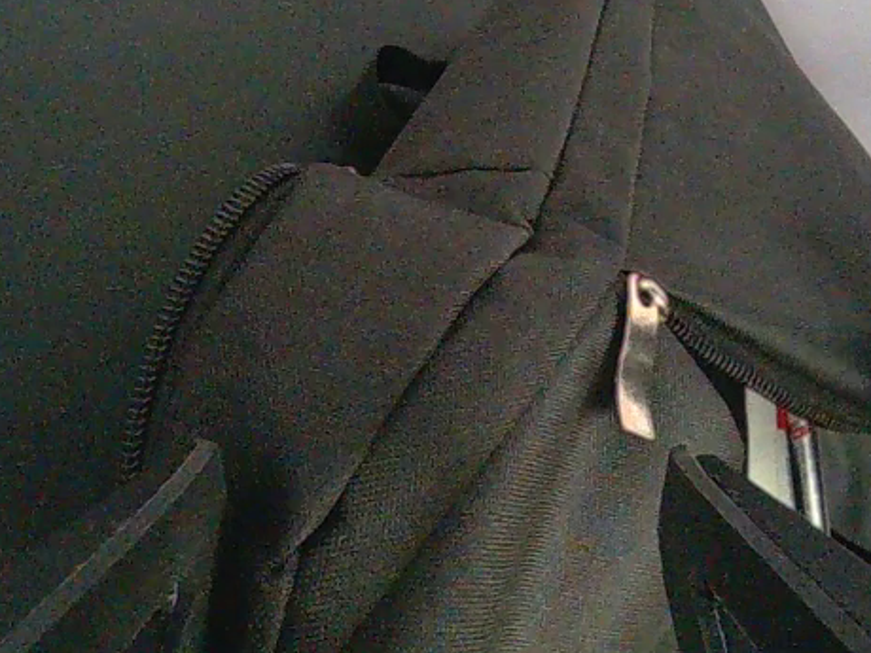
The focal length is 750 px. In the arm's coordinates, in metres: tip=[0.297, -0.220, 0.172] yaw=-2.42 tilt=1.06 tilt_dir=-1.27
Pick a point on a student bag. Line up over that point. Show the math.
Student bag: at (495, 402)
Where the gripper would land: (377, 506)
Offset right in the image: about 0.016 m
Offset up in the image: about 0.017 m
Image right, in the arm's axes = (cos(yaw), sin(yaw)) = (cos(-2.42), sin(-2.42)) = (-0.751, -0.661)
Image up, in the arm's axes = (-sin(yaw), cos(yaw)) = (0.661, -0.751)
Move = offset right * image right + offset up * image up = 0.016 * (-0.751, -0.661) + 0.017 * (0.661, -0.751) = (-0.001, -0.023) m
New position = tip + move = (0.297, -0.220) + (-0.001, -0.023) = (0.296, -0.243) m
Distance to move = sqrt((-0.001)^2 + (-0.023)^2) = 0.023 m
Lined up to begin with (within 0.02 m)? 0.023 >= 0.02, so no
